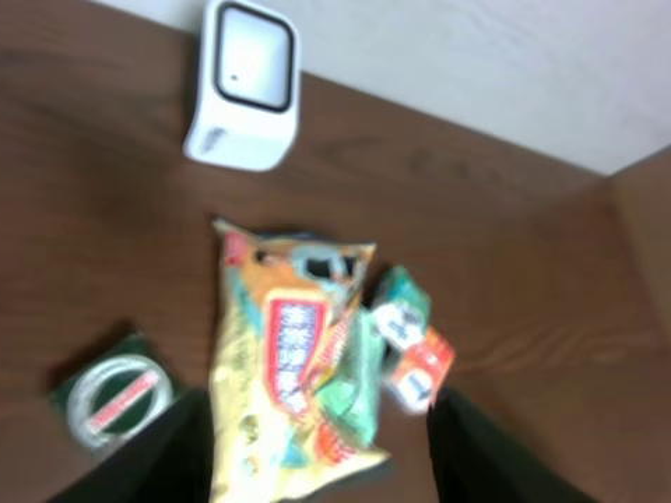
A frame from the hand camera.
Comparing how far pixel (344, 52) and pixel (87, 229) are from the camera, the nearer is pixel (87, 229).
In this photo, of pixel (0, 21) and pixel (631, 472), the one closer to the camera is pixel (0, 21).
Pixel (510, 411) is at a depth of 0.52 m.
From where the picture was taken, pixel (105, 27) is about 0.39 m away.
